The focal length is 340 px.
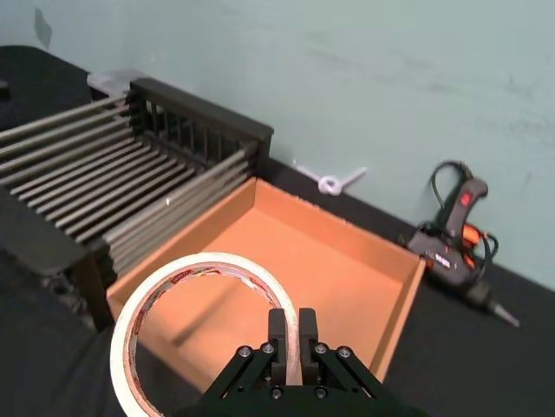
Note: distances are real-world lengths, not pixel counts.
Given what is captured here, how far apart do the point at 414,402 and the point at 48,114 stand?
62.6 centimetres

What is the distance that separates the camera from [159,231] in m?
0.282

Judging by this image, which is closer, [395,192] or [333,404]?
[333,404]

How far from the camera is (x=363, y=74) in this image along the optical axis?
1.193 feet

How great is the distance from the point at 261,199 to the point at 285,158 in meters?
0.117

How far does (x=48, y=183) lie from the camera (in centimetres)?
38.0

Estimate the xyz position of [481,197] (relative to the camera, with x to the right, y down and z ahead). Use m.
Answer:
(0.199, -0.016, 0.335)

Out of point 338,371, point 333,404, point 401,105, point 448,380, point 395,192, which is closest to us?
point 333,404

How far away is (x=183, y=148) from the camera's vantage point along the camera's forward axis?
455mm

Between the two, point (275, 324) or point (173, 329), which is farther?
point (173, 329)

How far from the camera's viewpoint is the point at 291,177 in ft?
1.532

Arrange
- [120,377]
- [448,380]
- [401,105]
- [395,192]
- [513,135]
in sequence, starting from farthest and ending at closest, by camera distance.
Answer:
[395,192] → [401,105] → [513,135] → [448,380] → [120,377]

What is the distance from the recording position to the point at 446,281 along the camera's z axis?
0.331 meters

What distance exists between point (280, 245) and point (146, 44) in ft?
1.372

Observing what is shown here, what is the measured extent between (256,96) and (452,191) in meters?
0.276

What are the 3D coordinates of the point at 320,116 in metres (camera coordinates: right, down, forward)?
(0.050, -0.119, 0.421)

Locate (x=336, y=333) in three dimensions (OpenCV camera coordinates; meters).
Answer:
(0.049, 0.103, 0.294)

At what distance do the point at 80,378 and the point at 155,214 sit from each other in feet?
0.424

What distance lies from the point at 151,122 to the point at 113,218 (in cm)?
18.4

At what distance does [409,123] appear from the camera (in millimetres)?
360

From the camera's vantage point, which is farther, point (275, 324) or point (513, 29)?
point (513, 29)

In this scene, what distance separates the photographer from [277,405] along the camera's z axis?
0.371 feet

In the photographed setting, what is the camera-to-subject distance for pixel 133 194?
38.5cm
